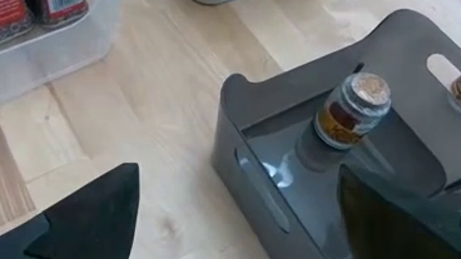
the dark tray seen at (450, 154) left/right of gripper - Right
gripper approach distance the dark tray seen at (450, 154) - 7.8 inches
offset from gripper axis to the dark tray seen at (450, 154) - Right: 7.5 inches, down: 3.7 inches
